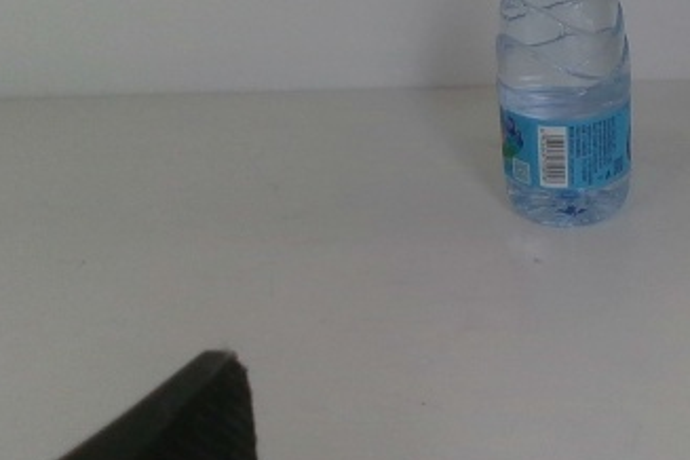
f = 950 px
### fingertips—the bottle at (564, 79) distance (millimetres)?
Approximately 344mm.

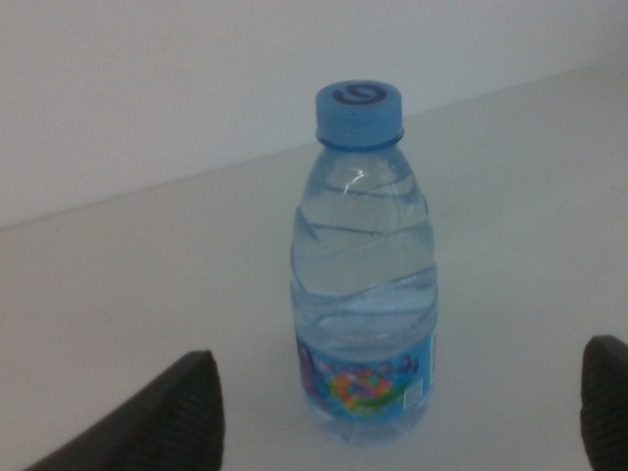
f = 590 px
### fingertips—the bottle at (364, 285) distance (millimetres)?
Approximately 111mm.

